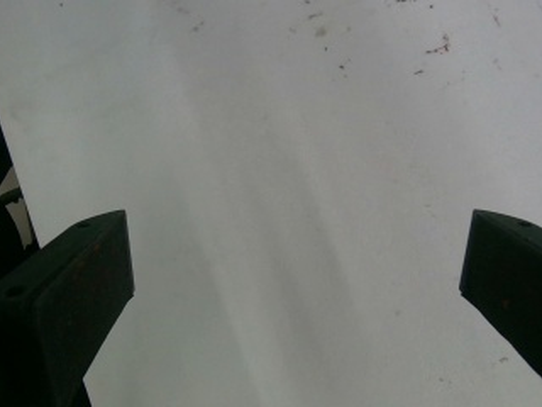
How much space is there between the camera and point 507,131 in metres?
0.196

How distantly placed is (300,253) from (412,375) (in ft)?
0.273

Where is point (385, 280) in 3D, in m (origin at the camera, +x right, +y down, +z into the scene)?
(0.059, 0.040, 0.191)

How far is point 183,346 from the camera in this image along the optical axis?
0.189m

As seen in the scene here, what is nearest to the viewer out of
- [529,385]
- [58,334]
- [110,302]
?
[58,334]

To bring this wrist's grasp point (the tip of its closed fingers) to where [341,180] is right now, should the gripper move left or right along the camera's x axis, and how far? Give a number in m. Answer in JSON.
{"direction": "right", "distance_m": 0.030}

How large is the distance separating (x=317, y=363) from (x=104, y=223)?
14.2 cm

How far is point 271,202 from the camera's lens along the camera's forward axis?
0.640ft

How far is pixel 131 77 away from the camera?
0.201 m

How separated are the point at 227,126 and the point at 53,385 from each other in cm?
15.6

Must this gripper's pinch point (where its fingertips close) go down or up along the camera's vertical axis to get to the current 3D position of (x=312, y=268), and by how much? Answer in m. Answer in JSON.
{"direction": "down", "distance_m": 0.027}

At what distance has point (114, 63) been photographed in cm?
20.2

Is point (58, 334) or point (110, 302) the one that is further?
point (110, 302)

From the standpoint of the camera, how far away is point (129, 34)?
20.4 cm

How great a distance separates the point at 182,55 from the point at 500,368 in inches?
9.22

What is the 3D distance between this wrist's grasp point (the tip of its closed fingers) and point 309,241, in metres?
0.083

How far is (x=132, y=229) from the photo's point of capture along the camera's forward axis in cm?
19.5

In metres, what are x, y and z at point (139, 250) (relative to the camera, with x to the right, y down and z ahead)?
(-0.070, 0.025, 0.194)

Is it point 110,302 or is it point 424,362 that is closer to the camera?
point 110,302

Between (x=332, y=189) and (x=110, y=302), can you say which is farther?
(x=332, y=189)

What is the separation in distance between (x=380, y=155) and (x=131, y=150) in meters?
0.134

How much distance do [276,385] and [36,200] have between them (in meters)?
0.161

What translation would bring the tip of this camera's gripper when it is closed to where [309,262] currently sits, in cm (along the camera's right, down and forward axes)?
(1.3, 2.4, 8.0)

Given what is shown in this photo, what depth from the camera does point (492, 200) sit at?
0.194 meters

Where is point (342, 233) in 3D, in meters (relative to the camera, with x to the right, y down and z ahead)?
(0.037, 0.015, 0.193)

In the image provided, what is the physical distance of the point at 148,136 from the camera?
0.199 metres

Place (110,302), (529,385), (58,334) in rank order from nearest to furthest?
(58,334)
(110,302)
(529,385)
